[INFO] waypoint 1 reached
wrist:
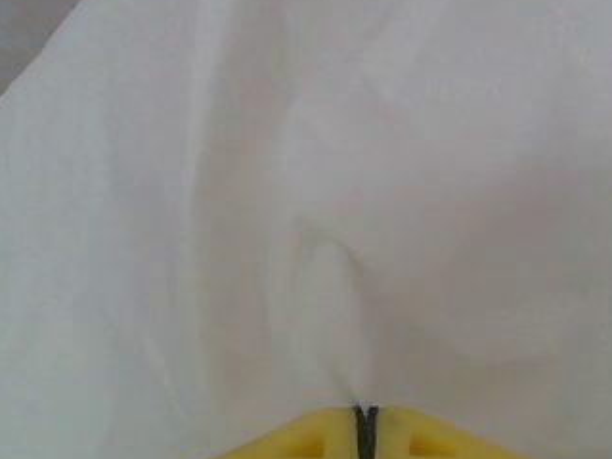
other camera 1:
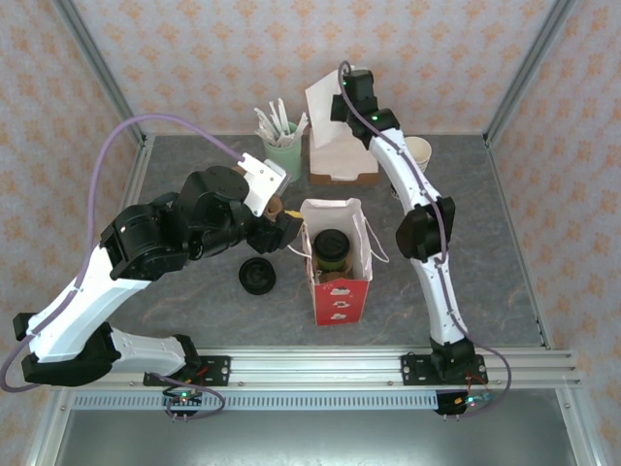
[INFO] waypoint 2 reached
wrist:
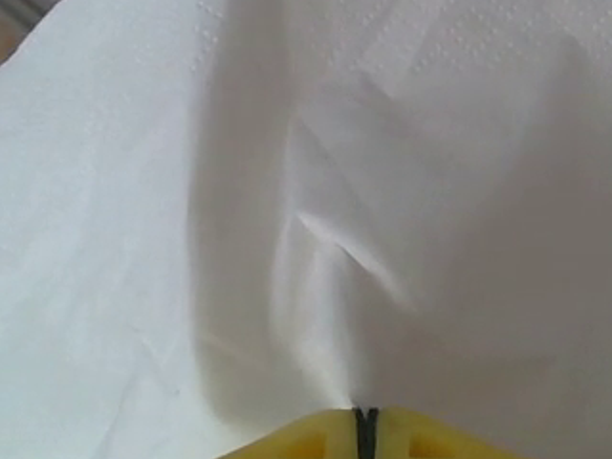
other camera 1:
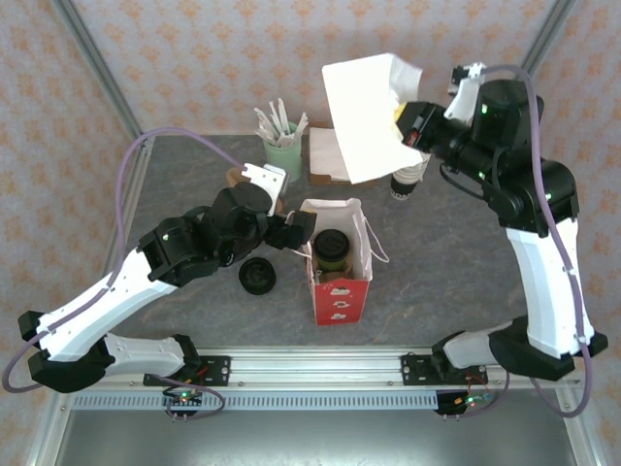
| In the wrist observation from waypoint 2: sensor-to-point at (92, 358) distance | 149 mm |
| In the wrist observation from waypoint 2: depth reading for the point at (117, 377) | 145 mm |
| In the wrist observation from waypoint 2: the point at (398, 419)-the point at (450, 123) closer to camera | The point at (398, 419) |
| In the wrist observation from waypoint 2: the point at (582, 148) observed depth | 147 mm |
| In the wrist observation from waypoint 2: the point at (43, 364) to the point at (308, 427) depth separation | 70 mm |
